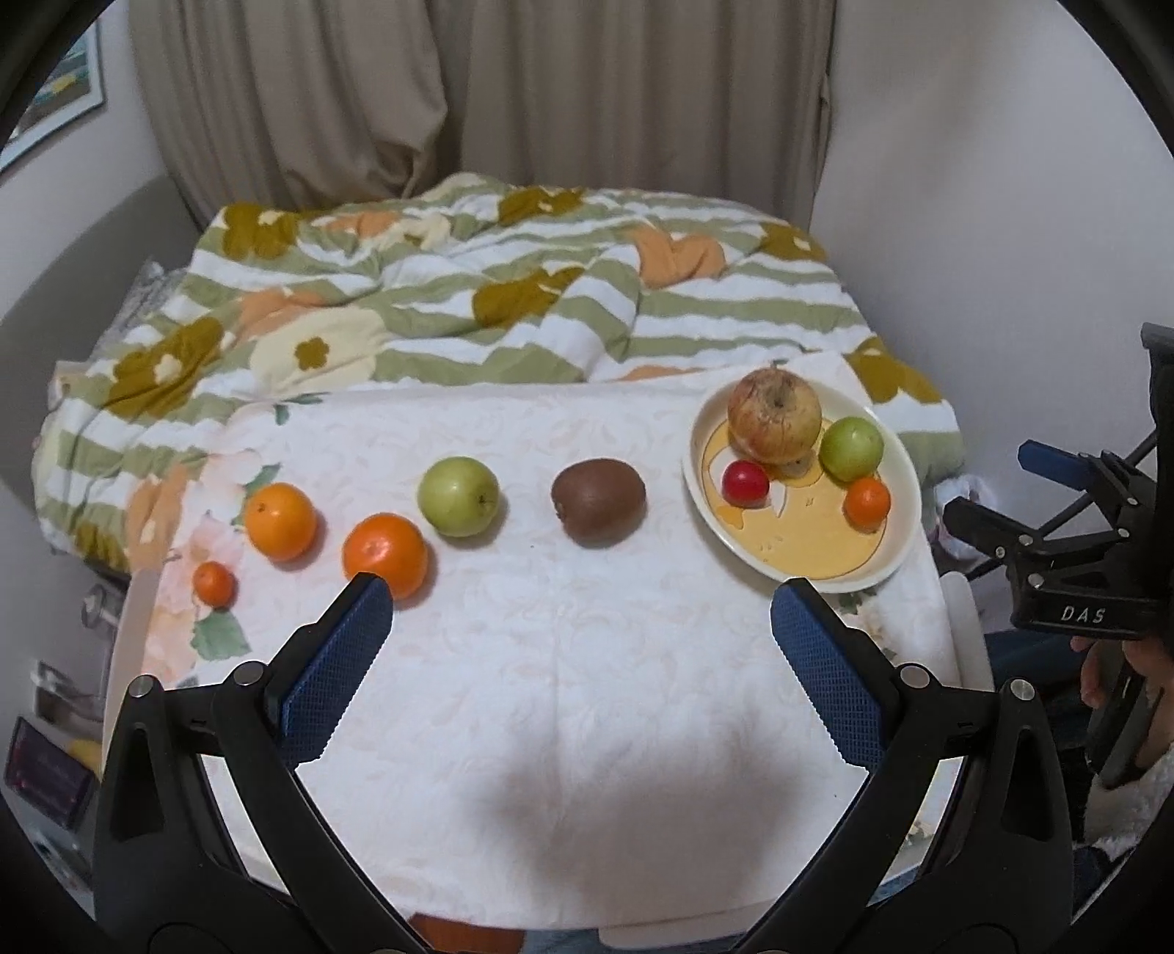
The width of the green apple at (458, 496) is five centimetres.
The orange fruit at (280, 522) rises five centimetres from the table.
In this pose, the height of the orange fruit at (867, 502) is four centimetres.
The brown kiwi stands four centimetres high.
